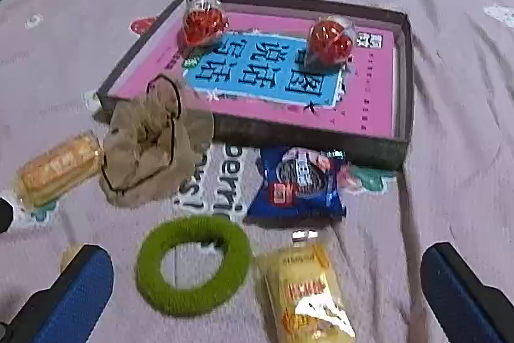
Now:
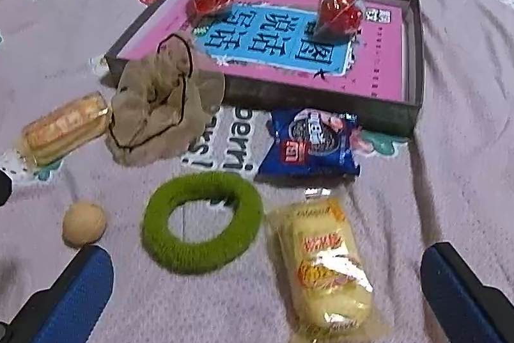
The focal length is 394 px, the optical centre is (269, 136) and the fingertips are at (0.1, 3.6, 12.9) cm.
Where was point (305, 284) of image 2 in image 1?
[290, 330]
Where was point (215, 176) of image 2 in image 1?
[205, 220]
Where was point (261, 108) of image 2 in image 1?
[251, 145]
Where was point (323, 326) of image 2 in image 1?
out of view
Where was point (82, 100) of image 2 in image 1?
[75, 140]
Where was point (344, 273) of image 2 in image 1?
[326, 320]
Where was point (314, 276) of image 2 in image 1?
[298, 322]
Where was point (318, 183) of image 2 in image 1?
[305, 225]
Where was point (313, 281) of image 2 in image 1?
[297, 327]
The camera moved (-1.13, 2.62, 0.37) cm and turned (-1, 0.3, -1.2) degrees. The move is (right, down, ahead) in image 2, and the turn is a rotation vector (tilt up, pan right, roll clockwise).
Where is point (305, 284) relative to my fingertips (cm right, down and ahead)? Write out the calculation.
Match in image 1: (290, 330)
Lens distortion: too large to triangulate
Depth by eye ≈ 20.2 cm
Right of the camera ≈ 2.0 cm
Down from the camera ≈ 8.0 cm
From the fingertips = (right, down, depth) - fingertips = (2.0, 8.0, 20.2) - (0.1, 3.6, 12.9) = (1.9, 4.4, 7.3) cm
Would closing now pinch that exact spot? no
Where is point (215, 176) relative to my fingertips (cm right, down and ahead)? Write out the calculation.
Match in image 1: (205, 220)
Lens distortion: small
Corrected for the turn = (205, 220) rotated by (1, -0.3, 1.2) degrees = (201, 212)
Disparity in y = 212 - 176 = 36 px
Pixels from centre = 212 - 136 = 76 px
Depth = (focal length * move down - pixels from centre * move ahead) / disparity = (394 * 2.62 - 76 * 0.37) / 36 = (1032.28 - 28.12) / 36 = 1004.16 / 36 = 27.9 cm
Right of the camera = (x - centre x) * depth / focal length = (215 - 269) * 27.9 / 394 = -3.8 cm
Down from the camera = (y - centre y) * depth / focal length = (176 - 136) * 27.9 / 394 = 2.8 cm
From the fingertips = (right, down, depth) - fingertips = (-3.8, 2.8, 27.9) - (0.1, 3.6, 12.9) = (-3.9, -0.8, 15.0) cm
Would closing now pinch that exact spot? no
